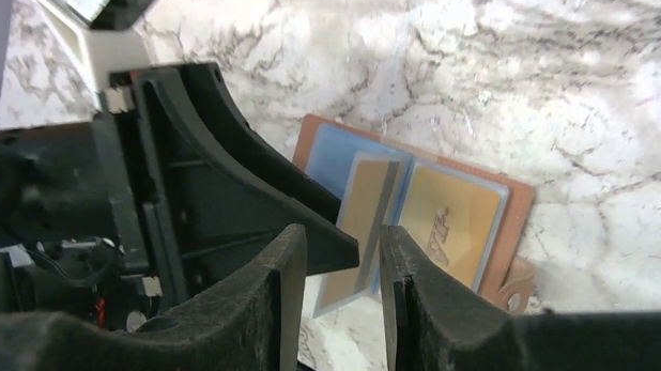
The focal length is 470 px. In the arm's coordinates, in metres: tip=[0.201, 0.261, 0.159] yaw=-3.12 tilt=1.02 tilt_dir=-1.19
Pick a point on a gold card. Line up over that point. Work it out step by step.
Gold card: pixel (450, 206)
Where the gripper would land: (470, 218)
Gap right in the picture ≈ -0.012 m
Gap up in the picture ≈ 0.006 m
Picture right, in the arm's axes = (cos(yaw), sin(yaw)) = (cos(-3.12), sin(-3.12)) = (-1.000, -0.022)
Picture up, in the arm's axes = (-sin(yaw), cos(yaw)) = (0.022, -1.000)
Move = gap right × picture right + gap up × picture up = -0.012 × (-1.000, -0.022) + 0.006 × (0.022, -1.000) = (0.012, -0.006) m
New position = tip + move = (0.201, 0.261) + (0.012, -0.006) = (0.213, 0.255) m
Distance to move = √(0.012² + (-0.006)²) = 0.013 m
Lined up before the move (within 0.02 m)? 0.013 < 0.02, so yes
